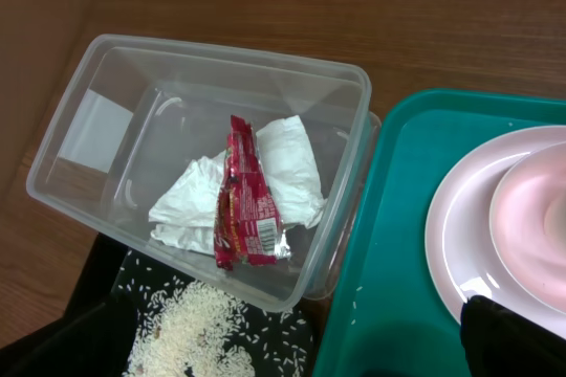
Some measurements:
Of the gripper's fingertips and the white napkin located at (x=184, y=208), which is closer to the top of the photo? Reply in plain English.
The white napkin located at (x=184, y=208) is nearer the top of the photo than the gripper's fingertips.
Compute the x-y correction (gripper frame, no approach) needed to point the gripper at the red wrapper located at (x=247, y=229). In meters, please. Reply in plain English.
The in-plane displacement from the gripper axis to the red wrapper located at (x=247, y=229) amounts to 0.046 m left and 0.091 m down.
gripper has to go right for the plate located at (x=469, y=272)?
Yes
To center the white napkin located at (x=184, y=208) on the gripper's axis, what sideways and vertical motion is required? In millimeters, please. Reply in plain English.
To center the white napkin located at (x=184, y=208) on the tool axis, the gripper moves 107 mm left and 83 mm down.
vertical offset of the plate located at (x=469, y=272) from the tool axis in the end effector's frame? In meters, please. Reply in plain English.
In the gripper frame, the vertical correction needed to align with the plate located at (x=469, y=272) is 0.110 m down.
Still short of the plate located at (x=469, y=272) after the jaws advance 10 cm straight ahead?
Yes
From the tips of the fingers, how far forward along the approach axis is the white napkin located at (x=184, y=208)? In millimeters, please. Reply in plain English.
Depth-wise, along the approach, the white napkin located at (x=184, y=208) lies in front of the fingers by 204 mm.
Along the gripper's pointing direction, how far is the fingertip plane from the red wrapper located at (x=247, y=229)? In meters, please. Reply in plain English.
Projected onto the approach axis, the distance from the fingertips to the red wrapper located at (x=247, y=229) comes to 0.182 m.
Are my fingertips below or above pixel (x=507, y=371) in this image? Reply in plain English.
In the image, the fingertips are above pixel (x=507, y=371).
